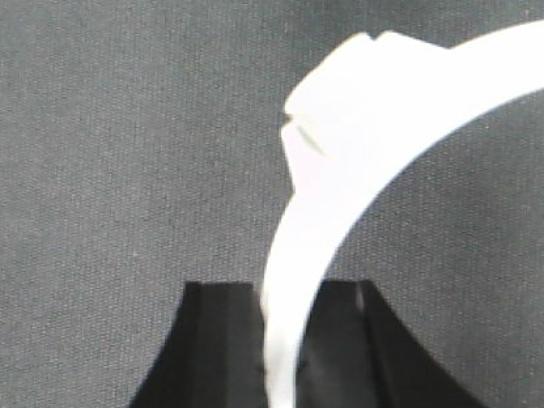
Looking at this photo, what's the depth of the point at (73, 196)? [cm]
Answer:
31.6
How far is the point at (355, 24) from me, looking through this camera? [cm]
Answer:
29.2
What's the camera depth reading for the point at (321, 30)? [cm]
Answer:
29.5
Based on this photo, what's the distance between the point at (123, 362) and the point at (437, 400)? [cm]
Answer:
25.6
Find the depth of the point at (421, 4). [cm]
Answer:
28.7
